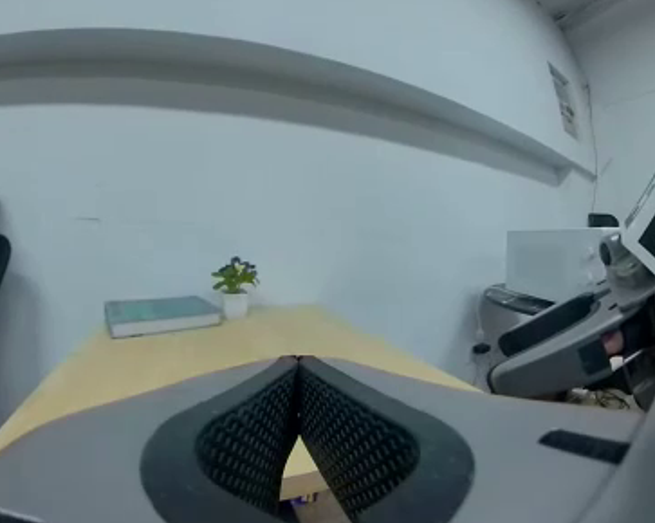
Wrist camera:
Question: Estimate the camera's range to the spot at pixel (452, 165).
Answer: about 1.142 m

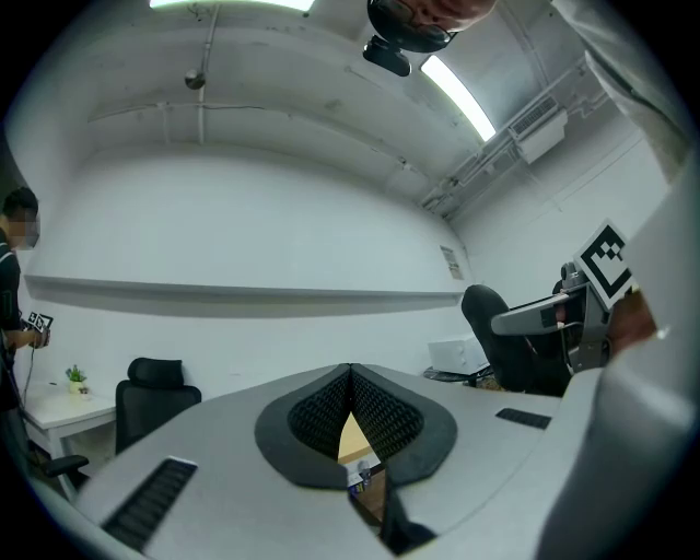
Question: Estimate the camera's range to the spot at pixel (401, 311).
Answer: about 1.602 m

